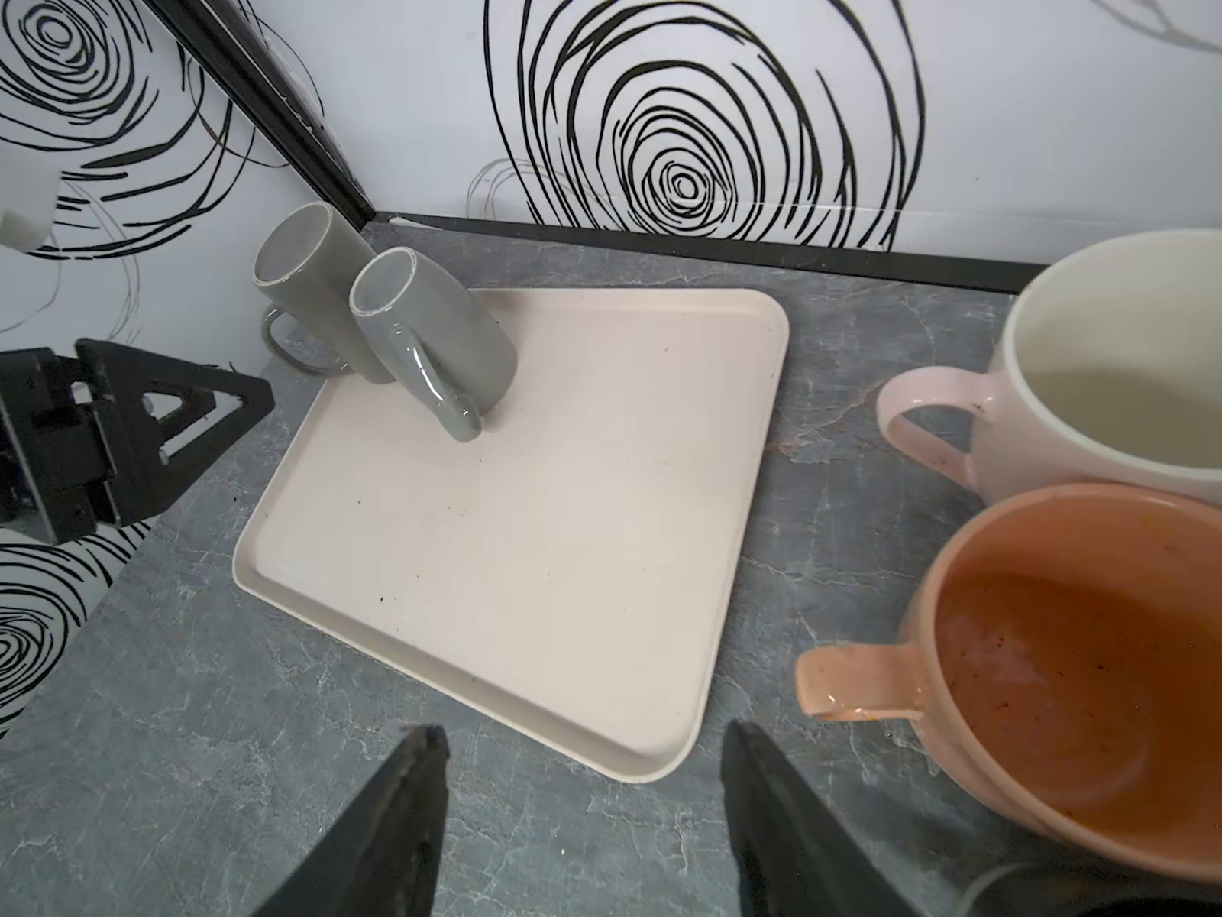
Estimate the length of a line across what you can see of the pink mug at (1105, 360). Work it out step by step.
Real size ≈ 7.6 cm
Endpoints: (1105, 241), (1105, 481)
Size in pixels = 481 - 241 = 240 px
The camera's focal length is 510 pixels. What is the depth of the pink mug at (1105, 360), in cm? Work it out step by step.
Distance = focal length × real size / size in pixels = 510 × 7.6 / 240 = 16.1 cm
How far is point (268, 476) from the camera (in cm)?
45.7
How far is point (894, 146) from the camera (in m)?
0.291
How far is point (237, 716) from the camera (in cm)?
35.5
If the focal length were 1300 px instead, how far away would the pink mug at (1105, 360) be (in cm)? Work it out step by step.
Distance = focal length × real size / size in pixels = 1300 × 7.6 / 240 = 41.2 cm
